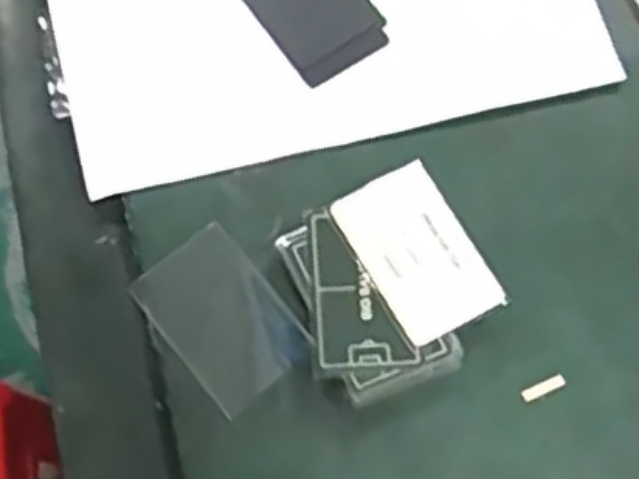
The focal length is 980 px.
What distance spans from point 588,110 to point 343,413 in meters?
0.21

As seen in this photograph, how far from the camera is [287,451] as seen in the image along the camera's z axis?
1.530ft

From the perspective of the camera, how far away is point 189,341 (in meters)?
0.48

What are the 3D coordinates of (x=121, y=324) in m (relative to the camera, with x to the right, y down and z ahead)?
(-0.101, 0.043, 0.494)

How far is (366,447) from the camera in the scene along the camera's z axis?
0.47 meters

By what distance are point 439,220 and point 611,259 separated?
0.309 feet

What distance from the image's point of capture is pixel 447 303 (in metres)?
0.48

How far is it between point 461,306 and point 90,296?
0.19 m

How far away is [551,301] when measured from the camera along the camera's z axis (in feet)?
1.64

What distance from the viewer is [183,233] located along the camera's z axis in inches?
19.87

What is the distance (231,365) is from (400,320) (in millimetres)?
86

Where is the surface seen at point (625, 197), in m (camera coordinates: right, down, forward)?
(0.160, -0.021, 0.524)

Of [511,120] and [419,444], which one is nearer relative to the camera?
[419,444]

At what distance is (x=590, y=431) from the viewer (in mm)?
479

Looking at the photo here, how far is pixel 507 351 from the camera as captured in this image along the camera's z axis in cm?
48.8

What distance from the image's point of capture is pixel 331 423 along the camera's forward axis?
0.47 metres

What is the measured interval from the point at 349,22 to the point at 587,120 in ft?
0.45

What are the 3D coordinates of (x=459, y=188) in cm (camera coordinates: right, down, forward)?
(7.1, -2.5, 50.8)
